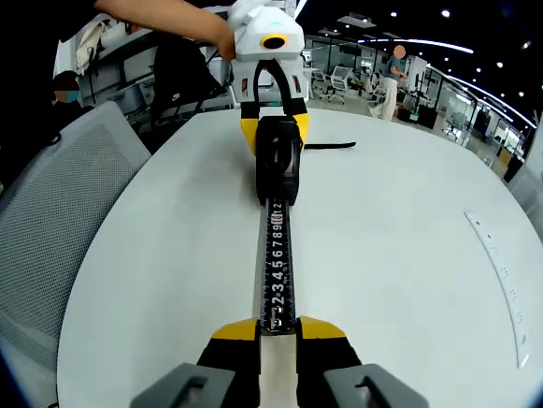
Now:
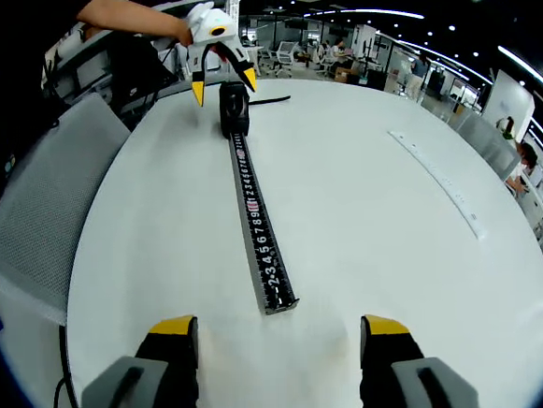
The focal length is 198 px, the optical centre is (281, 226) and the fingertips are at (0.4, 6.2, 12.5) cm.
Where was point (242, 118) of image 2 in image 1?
[289, 178]
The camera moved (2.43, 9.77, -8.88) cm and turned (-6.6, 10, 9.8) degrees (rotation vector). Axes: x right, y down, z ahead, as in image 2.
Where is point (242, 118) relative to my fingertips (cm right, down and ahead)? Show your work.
Match in image 1: (289, 178)
Lens distortion: too large to triangulate
Depth ≈ 26.3 cm
Right of the camera ≈ -5.8 cm
Down from the camera ≈ -16.2 cm
Offset = (right, down, depth) - fingertips = (-5.8, -16.2, 26.3) - (0.4, 6.2, 12.5) = (-6.2, -22.4, 13.8) cm
If I closed now, would that point be between the fingertips? no
